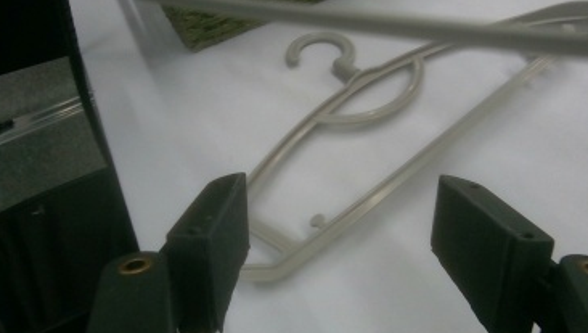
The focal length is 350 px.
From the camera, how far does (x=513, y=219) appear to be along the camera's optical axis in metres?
0.07

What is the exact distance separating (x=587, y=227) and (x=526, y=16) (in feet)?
0.74

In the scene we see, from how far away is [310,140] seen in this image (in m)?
0.28

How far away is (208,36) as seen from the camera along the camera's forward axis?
0.35 meters

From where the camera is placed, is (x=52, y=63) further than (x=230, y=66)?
Yes

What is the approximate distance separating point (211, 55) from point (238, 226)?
0.29m

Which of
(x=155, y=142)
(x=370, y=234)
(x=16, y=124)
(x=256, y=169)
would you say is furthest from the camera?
(x=16, y=124)

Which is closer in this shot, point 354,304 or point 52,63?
point 354,304

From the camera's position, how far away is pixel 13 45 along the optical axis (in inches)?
44.92

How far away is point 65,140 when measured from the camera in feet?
3.80

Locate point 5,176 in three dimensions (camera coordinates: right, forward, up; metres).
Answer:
(-0.882, 1.098, -0.030)

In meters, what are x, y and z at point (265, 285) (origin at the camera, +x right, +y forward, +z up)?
(-0.017, 0.216, -0.074)

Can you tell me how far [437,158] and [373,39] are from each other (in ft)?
0.49

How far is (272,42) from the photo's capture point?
352 mm

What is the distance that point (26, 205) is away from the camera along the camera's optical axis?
38.8 centimetres

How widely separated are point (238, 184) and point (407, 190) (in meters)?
0.18

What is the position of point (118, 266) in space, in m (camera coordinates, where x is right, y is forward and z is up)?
(-0.034, 0.068, -0.019)

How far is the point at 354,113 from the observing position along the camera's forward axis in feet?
0.95

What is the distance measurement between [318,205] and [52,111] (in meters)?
1.32

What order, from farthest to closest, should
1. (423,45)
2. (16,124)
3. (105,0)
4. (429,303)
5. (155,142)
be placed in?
(16,124)
(105,0)
(423,45)
(155,142)
(429,303)

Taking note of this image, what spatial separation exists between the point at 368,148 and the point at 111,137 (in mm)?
214

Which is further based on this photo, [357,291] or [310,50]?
[310,50]

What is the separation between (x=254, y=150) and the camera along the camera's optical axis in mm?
277
